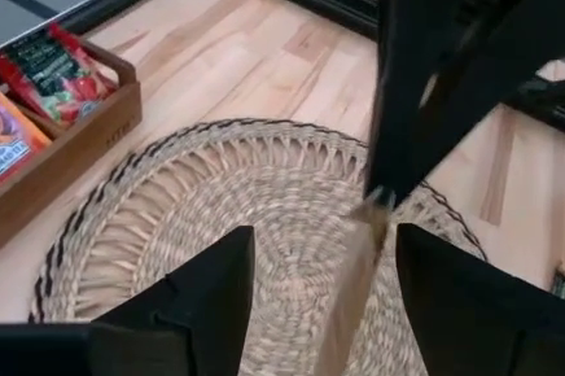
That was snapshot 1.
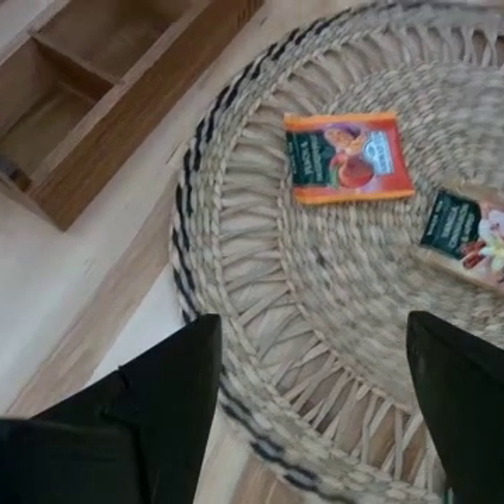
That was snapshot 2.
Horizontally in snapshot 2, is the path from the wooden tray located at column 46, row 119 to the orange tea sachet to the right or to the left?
right
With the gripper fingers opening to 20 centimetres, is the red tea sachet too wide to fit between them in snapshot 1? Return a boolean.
false
